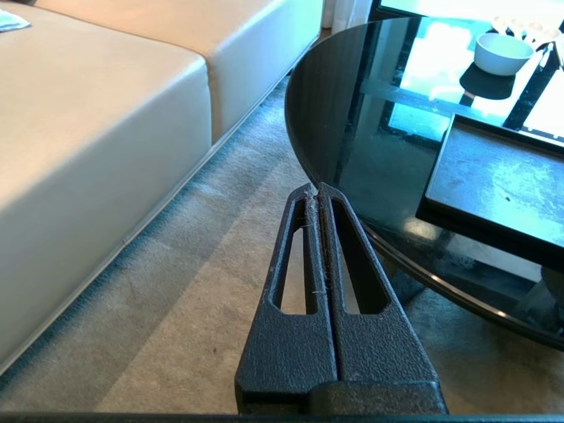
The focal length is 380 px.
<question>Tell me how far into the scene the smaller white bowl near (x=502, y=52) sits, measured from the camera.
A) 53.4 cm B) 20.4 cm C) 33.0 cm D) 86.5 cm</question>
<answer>D</answer>
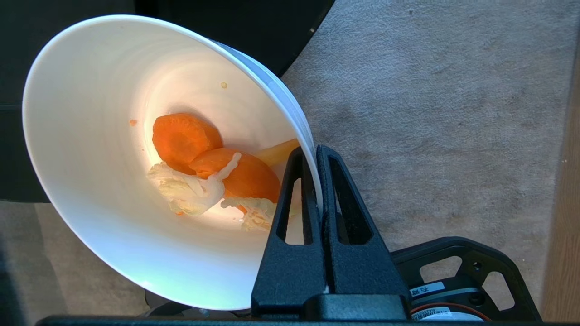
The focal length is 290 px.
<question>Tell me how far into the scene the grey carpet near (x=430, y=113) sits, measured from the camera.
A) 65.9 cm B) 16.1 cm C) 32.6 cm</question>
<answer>A</answer>
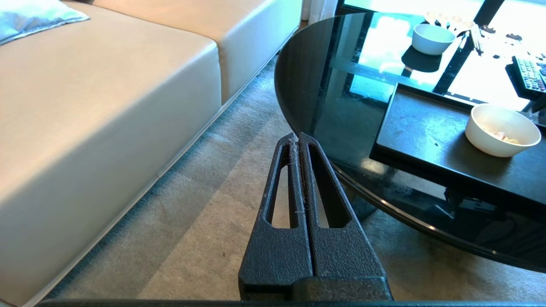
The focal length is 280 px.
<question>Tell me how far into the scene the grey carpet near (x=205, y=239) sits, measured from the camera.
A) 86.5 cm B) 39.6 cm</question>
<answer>A</answer>
